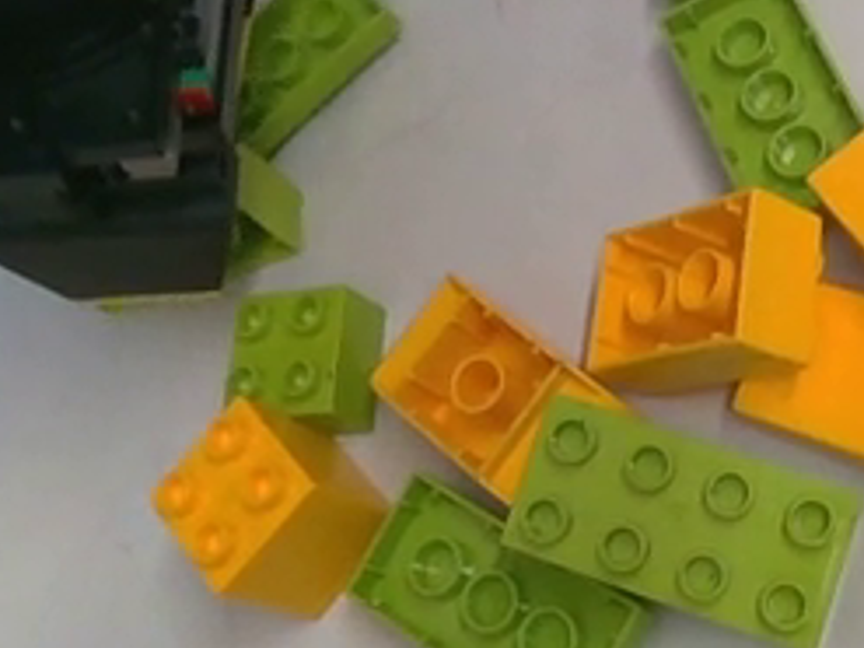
Grasp planning: width of the chunky green block at [715, 534] in millimeters? Roughly is fine.
Answer:
31 millimetres or so.
Quick check: width of the orange-yellow brick at [264, 506] in millimeters? Roughly is fine.
Answer:
My estimate is 48 millimetres.
What's the physical length of the chunky green block at [715, 534] in millimeters? Roughly is fine.
Answer:
62 millimetres, roughly.
Please tell me the depth of the chunky green block at [715, 534] as seen from the camera. Give it in millimeters. Roughly is fine.
Answer:
It's about 260 millimetres away.
I need the actual distance from the chunky green block at [715, 534] to the green brick at [543, 639], not the on-screen one. Give it in millimeters. Roughly is fine.
Answer:
I'd say 49 millimetres.
